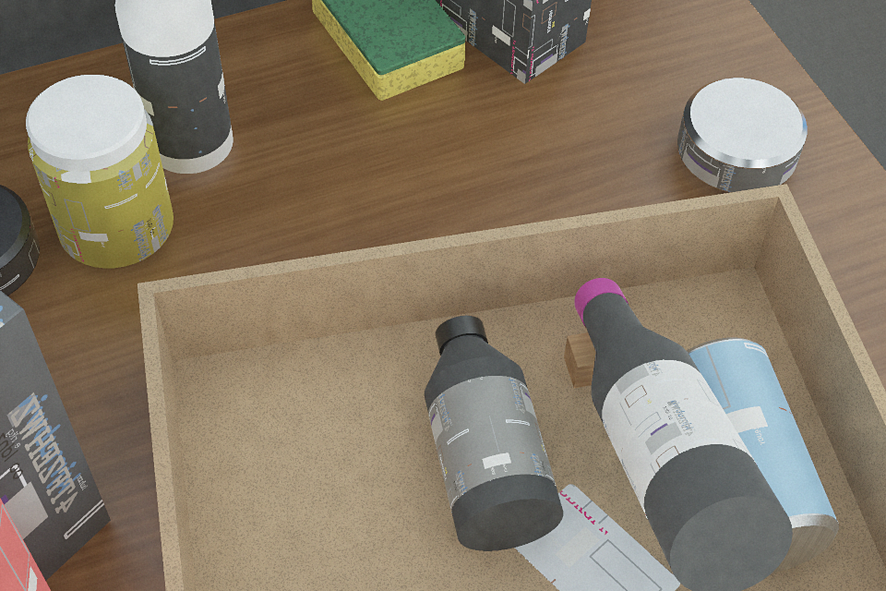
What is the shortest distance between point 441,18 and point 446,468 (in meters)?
0.378

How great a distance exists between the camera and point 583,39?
0.992 m

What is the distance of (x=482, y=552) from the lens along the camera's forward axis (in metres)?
0.747

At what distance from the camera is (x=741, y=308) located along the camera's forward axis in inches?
33.49

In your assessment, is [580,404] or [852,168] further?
[852,168]

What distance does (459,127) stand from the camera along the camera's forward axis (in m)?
0.943

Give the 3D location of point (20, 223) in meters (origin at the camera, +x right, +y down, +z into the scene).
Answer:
(-0.269, -0.046, 0.840)

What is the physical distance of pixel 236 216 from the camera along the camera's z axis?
0.891 m

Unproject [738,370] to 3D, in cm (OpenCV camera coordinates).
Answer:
(16.7, 4.3, 74.4)

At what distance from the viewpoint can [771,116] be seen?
90.7cm

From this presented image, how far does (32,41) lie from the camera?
100.1 cm

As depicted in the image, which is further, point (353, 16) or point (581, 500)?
point (353, 16)

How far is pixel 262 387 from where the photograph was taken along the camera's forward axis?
809 mm

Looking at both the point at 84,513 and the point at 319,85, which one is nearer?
the point at 84,513

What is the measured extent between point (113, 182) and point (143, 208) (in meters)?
0.038

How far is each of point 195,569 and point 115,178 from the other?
23.8cm

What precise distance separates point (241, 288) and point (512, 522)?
0.687 feet
